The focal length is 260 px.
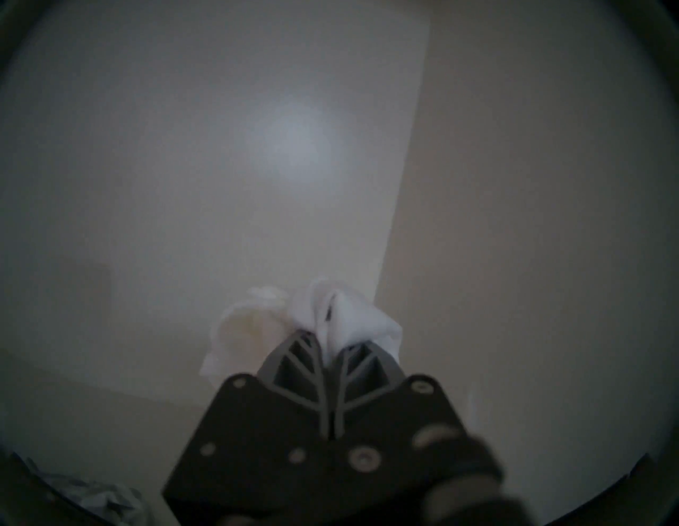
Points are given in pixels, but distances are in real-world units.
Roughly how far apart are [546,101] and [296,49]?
364 mm

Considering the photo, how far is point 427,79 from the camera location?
1.308ft

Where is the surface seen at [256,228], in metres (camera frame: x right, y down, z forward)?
(-0.128, -0.050, 0.416)

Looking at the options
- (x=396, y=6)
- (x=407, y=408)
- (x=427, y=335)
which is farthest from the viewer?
(x=396, y=6)

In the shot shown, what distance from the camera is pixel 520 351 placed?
0.200m

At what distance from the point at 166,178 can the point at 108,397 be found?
429mm

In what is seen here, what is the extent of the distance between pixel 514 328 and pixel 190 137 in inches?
19.14

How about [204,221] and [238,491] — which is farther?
[204,221]

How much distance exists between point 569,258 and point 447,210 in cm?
16.4

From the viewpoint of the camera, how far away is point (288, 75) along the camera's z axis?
379 millimetres

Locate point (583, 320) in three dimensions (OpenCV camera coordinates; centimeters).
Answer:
(18.1, 4.5, 15.7)

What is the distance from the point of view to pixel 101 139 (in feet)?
1.123

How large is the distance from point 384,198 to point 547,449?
39.2 cm

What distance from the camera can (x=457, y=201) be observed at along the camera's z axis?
1.019 ft

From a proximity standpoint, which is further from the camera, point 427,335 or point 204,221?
point 204,221

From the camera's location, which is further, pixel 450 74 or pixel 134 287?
pixel 134 287

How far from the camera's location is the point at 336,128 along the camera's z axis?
407mm

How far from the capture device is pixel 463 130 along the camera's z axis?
1.029 feet

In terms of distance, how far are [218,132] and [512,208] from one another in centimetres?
41.0

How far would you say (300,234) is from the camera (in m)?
0.431

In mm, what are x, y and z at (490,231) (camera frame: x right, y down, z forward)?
(163, -28, 260)

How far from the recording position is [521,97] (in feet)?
0.763

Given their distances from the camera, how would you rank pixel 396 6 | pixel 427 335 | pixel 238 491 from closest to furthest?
pixel 238 491, pixel 427 335, pixel 396 6
